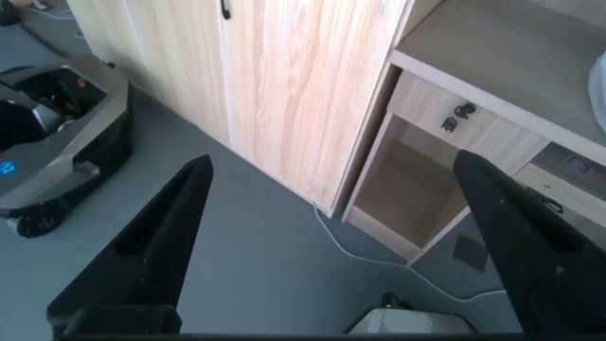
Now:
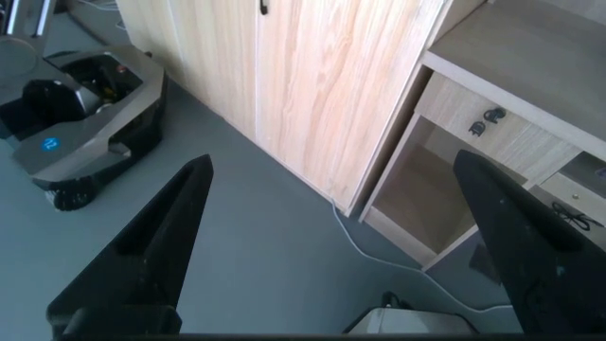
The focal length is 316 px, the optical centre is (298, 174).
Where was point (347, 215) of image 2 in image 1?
[329, 216]
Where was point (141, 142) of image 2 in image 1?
[109, 158]
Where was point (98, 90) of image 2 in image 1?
[57, 107]
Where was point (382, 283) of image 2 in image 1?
[368, 282]
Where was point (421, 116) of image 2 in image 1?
[394, 115]
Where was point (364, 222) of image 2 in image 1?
[347, 221]
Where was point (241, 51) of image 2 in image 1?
[208, 57]
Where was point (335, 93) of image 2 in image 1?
[307, 96]
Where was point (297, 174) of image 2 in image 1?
[276, 179]
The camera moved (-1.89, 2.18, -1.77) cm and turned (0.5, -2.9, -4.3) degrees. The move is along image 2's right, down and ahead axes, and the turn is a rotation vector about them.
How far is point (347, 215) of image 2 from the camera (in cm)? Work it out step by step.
Match in image 1: (329, 216)
Lens distortion: small
Corrected for the turn = (329, 216) rotated by (-0.5, 2.9, 4.3) degrees = (342, 222)
Disparity in y = 222 - 215 = 7 px, too small to triangulate
Depth by eye: about 111.8 cm
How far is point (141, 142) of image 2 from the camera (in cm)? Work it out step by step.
Match in image 1: (109, 158)
Lens distortion: small
Corrected for the turn = (109, 158) rotated by (-0.5, 2.9, 4.3) degrees = (132, 148)
Disparity in x = 132 - 141 = -9 px, too small to triangulate
Depth by eye: about 108.3 cm
